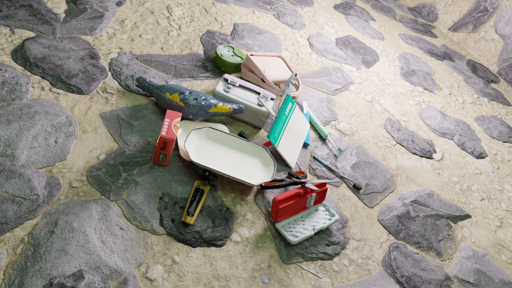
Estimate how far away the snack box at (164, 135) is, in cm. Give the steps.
Opposite edges: (175, 111), (159, 164)
Real size across the view ~ 15.1 cm
Size in the image = sqrt((175 - 159)**2 + (164 - 111)**2) = 55 px
Focal length ~ 370 px
Distance = focal length * real size / size in the image = 370 * 15.1 / 55 = 101.6 cm
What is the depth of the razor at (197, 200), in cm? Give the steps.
Opposite edges: (207, 170), (189, 224)
Real size across the view ~ 14.6 cm
Size in the image = sqrt((207 - 189)**2 + (224 - 170)**2) = 57 px
Distance = focal length * real size / size in the image = 370 * 14.6 / 57 = 94.8 cm
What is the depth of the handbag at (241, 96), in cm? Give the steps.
Opposite edges: (214, 90), (269, 114)
Real size across the view ~ 20.5 cm
Size in the image = sqrt((269 - 214)**2 + (114 - 90)**2) = 60 px
Distance = focal length * real size / size in the image = 370 * 20.5 / 60 = 126.4 cm
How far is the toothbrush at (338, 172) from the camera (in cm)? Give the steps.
Opposite edges: (312, 155), (362, 188)
Real size across the view ~ 19.7 cm
Size in the image = sqrt((362 - 312)**2 + (188 - 155)**2) = 60 px
Distance = focal length * real size / size in the image = 370 * 19.7 / 60 = 121.5 cm
